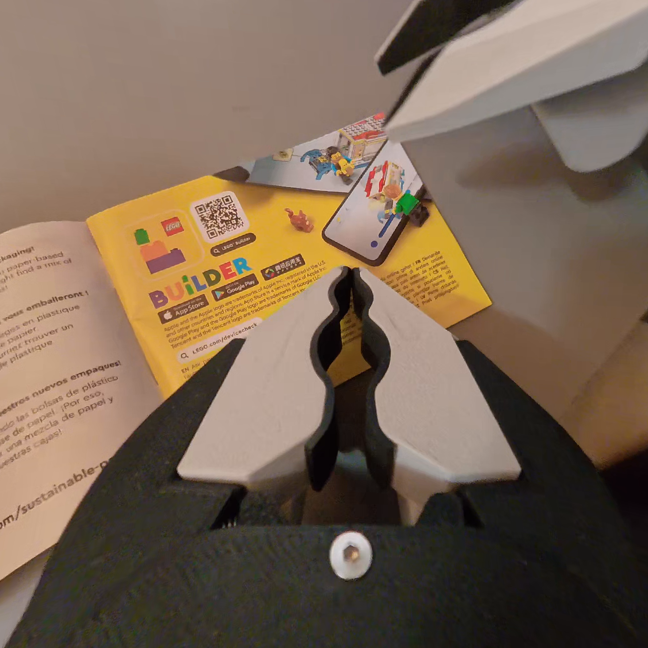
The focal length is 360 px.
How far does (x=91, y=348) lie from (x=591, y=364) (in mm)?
206

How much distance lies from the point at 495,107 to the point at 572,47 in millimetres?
19

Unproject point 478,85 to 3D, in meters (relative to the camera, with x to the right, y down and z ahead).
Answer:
(0.039, -0.060, 0.085)

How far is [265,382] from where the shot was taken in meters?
0.086

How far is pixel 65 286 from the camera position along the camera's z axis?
0.149 meters

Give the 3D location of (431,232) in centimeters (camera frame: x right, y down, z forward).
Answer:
(4.9, -4.2, 15.6)

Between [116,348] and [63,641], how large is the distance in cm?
11.1

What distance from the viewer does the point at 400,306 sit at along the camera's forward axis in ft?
0.359

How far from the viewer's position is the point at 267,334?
10.1cm

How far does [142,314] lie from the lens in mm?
148

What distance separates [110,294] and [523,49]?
0.158 metres

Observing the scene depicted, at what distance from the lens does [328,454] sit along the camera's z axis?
0.262 feet

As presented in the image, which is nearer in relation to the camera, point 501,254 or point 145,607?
point 145,607

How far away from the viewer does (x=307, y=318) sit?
0.106 meters

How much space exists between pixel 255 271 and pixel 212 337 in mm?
32

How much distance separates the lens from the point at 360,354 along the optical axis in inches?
5.76

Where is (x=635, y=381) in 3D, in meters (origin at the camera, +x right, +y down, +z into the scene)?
(0.195, 0.036, 0.206)

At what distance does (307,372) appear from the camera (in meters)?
0.088
